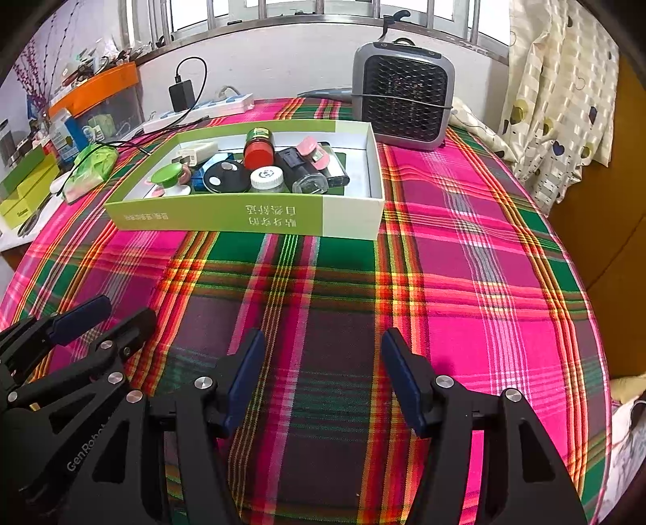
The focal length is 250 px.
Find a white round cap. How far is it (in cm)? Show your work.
Pixel: (267, 177)
Edges: (250, 180), (283, 175)
Apparent size = sqrt((283 - 250)^2 + (180 - 175)^2) = 33 px
Real size ≈ 2.6 cm
Distance from the camera = focal length * real size / apparent size = 250 * 2.6 / 33 = 19.7 cm
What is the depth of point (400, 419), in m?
0.097
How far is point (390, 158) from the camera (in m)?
0.242
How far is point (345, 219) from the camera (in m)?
0.154
